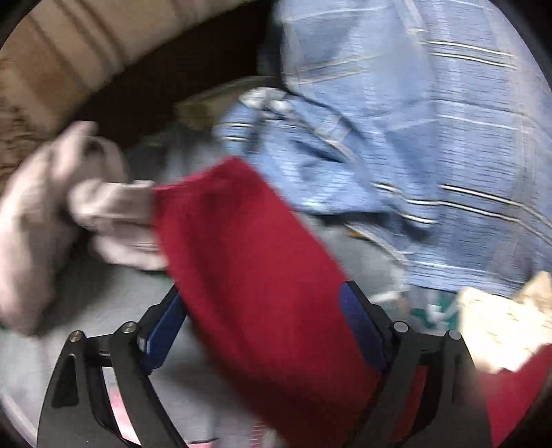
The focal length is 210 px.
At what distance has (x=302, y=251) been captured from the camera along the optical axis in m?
0.129

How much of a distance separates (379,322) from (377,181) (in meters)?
0.122

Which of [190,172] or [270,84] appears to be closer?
[190,172]

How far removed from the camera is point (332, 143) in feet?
0.540

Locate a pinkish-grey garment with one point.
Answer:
(52, 207)

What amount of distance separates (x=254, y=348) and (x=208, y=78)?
0.915 ft

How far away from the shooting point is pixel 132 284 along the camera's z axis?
10.9 cm

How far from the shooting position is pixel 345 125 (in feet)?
0.556

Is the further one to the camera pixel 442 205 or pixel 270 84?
pixel 270 84

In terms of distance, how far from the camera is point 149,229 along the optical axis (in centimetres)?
10.5

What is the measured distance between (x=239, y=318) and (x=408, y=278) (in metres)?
0.188

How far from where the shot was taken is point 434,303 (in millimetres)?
151

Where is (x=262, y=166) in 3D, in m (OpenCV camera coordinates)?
(-0.003, -0.045, 0.158)

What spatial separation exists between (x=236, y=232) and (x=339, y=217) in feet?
0.265

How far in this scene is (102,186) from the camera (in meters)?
0.092

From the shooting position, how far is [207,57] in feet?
0.591

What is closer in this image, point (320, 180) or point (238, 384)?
point (238, 384)

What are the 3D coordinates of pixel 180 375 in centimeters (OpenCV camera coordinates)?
(-4.8, 8.5, 9.1)
